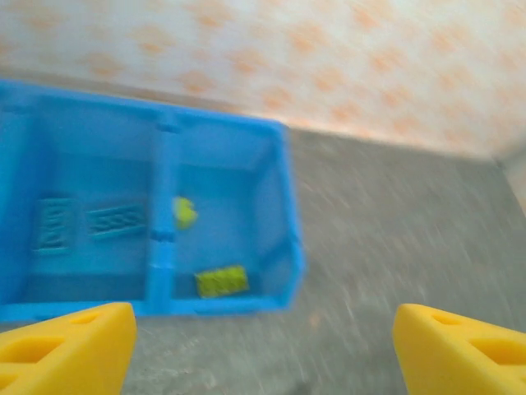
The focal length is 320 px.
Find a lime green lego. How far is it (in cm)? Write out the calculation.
Pixel: (185, 216)
Endpoints: (179, 197), (189, 226)
Span in pixels = sqrt((189 - 179)^2 + (226 - 197)^2) = 31 px
Real span: about 4.3 cm
Depth = focal length * real span / span in pixels = 320 * 4.3 / 31 = 44.4 cm
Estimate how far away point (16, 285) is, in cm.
32.8
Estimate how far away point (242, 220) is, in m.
0.48
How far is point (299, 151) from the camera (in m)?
0.59
